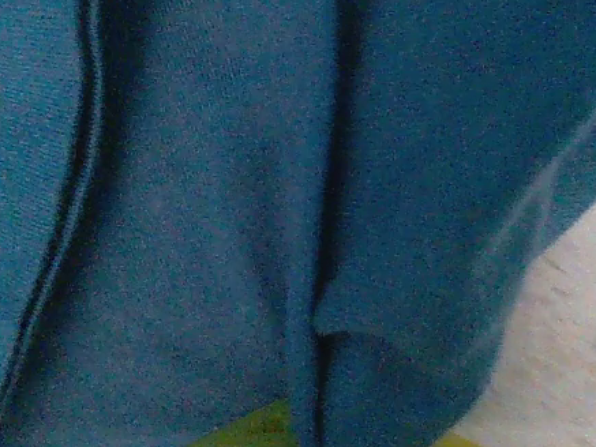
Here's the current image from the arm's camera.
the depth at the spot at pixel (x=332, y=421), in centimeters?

It's roughly 8.0 cm from the lens.

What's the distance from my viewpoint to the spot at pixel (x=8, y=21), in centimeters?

About 9.2 cm from the camera.

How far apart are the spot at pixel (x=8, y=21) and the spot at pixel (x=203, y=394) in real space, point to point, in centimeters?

7.3 cm or so.

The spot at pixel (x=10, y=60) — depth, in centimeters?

It's roughly 9.4 cm from the lens.

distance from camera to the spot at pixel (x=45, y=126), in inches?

Close to 3.7 in.

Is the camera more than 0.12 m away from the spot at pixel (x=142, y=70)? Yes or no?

No

